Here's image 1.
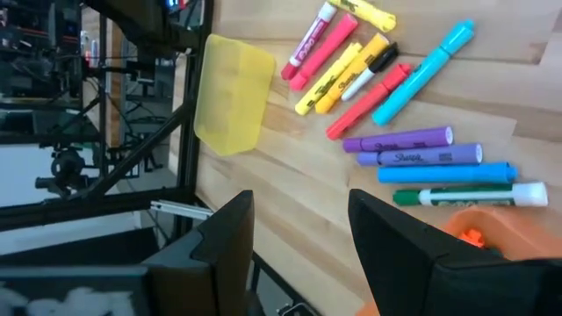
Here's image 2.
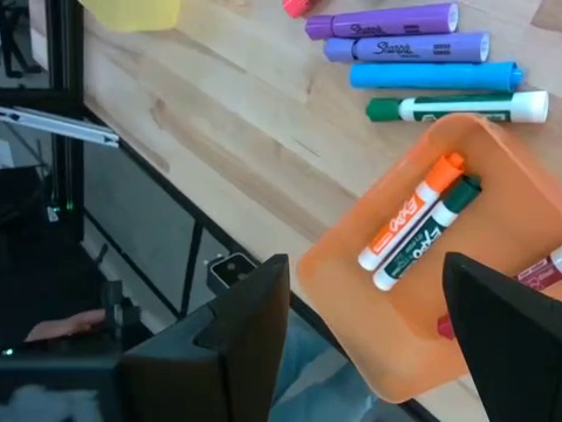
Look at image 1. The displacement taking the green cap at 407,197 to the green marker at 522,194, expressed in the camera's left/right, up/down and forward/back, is 5.9 cm right, 1.2 cm up and 7.2 cm back.
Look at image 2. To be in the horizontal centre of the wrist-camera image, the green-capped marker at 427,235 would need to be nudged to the left.
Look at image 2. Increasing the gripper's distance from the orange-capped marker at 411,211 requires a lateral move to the left.
